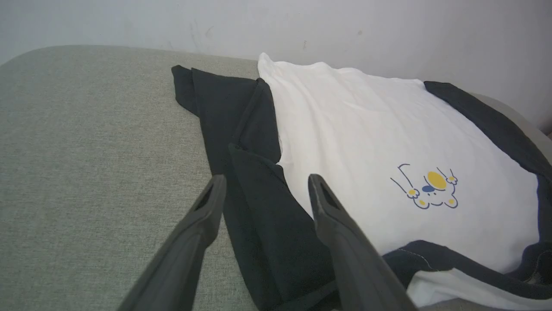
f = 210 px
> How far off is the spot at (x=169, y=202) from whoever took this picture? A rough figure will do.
Approximately 7 in.
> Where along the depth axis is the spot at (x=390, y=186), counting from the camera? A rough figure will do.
Estimated at 9 in.
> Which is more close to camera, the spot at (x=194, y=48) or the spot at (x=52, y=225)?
The spot at (x=52, y=225) sits closer.
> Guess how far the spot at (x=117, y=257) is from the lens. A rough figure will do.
Roughly 6 in.
